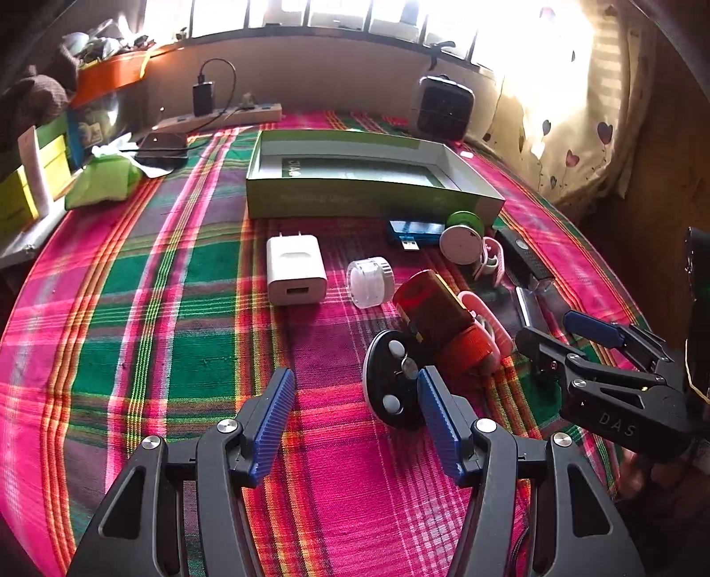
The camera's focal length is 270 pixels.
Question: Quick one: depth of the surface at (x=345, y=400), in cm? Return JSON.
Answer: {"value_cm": 12.4}

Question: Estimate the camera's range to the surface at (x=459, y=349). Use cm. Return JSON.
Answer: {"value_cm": 12.3}

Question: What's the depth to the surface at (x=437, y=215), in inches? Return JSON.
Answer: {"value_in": 9.2}

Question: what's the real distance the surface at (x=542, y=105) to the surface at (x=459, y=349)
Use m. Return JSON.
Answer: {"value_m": 0.731}

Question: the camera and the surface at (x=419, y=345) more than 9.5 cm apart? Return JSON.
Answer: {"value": true}

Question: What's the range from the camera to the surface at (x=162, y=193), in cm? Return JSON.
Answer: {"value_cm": 21.8}

